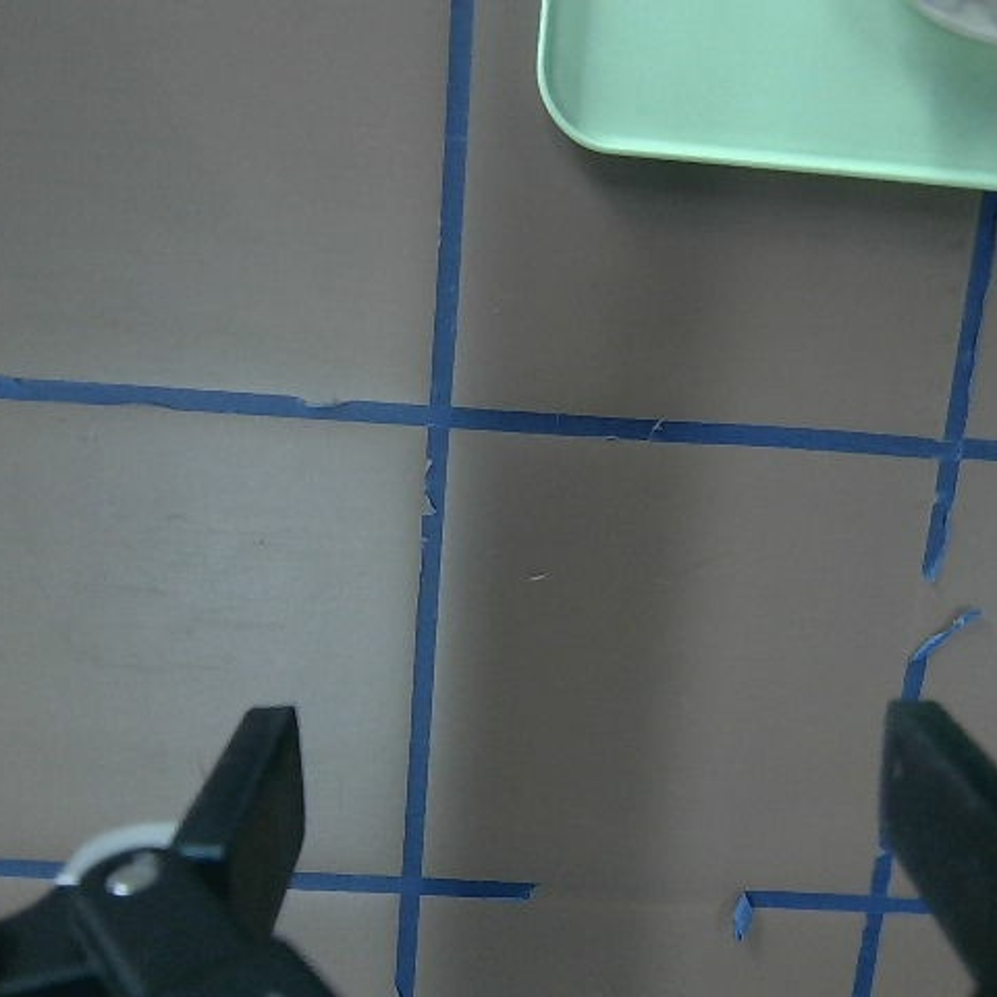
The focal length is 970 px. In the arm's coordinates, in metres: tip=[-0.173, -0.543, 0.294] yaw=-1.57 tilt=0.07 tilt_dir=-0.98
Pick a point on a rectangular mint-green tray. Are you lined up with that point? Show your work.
Rectangular mint-green tray: pixel (856, 88)
Where the gripper would land: (524, 473)
Gap right in the image ≈ 0.145 m
Gap up in the image ≈ 0.165 m
Image right, in the arm's axes = (cos(yaw), sin(yaw)) = (cos(-1.57), sin(-1.57)) = (0.001, -1.000)
Image up, in the arm's axes = (-sin(yaw), cos(yaw)) = (1.000, 0.001)
Move = gap right * image right + gap up * image up = 0.145 * (0.001, -1.000) + 0.165 * (1.000, 0.001) = (0.165, -0.145) m
Target = tip + move = (-0.173, -0.543) + (0.165, -0.145) = (-0.008, -0.688) m
Length of the move = sqrt(0.165^2 + (-0.145)^2) = 0.220 m
Lined up (within 0.02 m)? 0.220 >= 0.02, so no
